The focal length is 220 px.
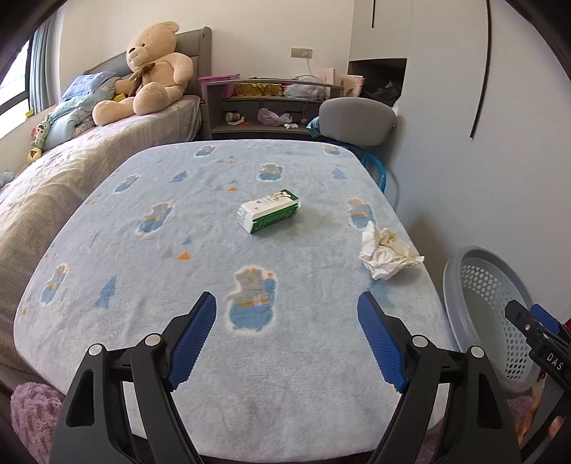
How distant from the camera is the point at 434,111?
1.784 ft

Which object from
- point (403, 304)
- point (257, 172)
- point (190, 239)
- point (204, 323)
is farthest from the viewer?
point (257, 172)

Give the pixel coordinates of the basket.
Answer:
[478,307]

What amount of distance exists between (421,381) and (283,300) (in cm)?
18.6

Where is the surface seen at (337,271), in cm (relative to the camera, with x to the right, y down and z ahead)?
(6.1, 3.4, 26.2)

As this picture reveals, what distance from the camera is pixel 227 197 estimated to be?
36.5 centimetres

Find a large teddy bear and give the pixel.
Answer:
(148, 73)

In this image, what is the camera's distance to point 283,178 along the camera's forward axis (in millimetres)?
423

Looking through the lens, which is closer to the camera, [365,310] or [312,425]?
[365,310]

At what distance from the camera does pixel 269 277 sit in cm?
25.1

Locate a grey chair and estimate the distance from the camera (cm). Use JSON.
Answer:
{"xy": [357, 121], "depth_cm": 80.0}

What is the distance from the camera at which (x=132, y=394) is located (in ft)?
0.434

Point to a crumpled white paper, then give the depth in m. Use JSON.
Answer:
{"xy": [387, 255], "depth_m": 0.240}

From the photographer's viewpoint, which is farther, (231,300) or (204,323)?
(231,300)

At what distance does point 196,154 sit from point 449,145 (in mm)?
765

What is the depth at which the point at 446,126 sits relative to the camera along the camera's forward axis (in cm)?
49.9

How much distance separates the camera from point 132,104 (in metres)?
0.871

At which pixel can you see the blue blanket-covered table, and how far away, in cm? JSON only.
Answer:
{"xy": [143, 271], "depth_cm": 23.9}

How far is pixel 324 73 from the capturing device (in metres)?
1.263

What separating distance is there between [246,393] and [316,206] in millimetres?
292

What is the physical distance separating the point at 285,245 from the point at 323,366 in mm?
161

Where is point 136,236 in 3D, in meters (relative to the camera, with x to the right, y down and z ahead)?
(-0.233, -0.012, 0.284)
